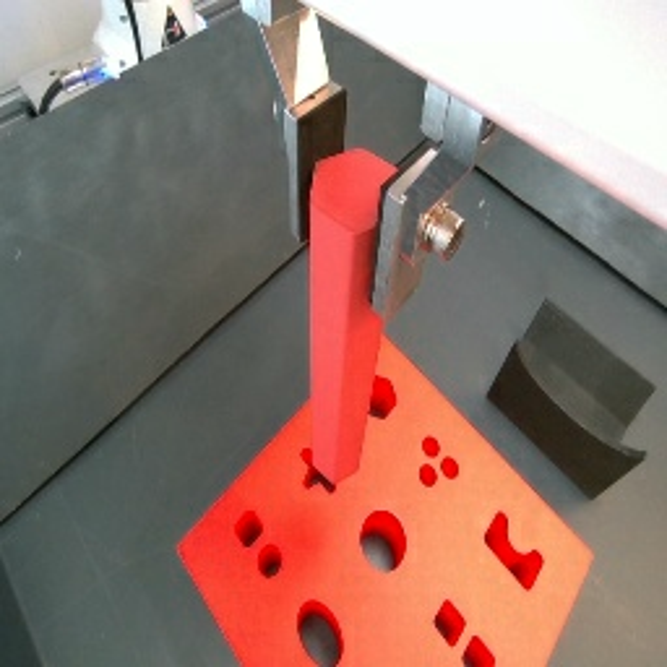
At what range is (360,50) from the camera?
0.546m

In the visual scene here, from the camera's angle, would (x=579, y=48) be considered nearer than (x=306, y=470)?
Yes

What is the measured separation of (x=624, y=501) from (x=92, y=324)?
1.709ft

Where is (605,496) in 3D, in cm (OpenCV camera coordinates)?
(26.8, 11.5, 38.6)

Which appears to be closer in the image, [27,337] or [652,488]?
[27,337]

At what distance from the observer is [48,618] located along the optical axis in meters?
0.329

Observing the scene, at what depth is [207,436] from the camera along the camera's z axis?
403 millimetres

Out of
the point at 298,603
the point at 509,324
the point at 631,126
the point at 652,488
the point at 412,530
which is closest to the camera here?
the point at 631,126

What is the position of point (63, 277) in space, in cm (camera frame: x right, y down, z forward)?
(-24.1, -4.1, 37.1)

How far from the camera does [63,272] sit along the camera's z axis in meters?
0.371

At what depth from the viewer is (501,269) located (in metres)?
0.512

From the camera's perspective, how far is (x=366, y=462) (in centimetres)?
34.3

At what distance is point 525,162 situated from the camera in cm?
55.7

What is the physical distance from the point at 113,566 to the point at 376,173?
1.132 ft

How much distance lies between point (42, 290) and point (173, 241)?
12.1 centimetres

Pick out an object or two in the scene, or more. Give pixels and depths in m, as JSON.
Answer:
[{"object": "red block", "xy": [392, 535], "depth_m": 0.345}]

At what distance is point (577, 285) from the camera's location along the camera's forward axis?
1.650ft

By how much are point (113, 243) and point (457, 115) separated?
0.376m
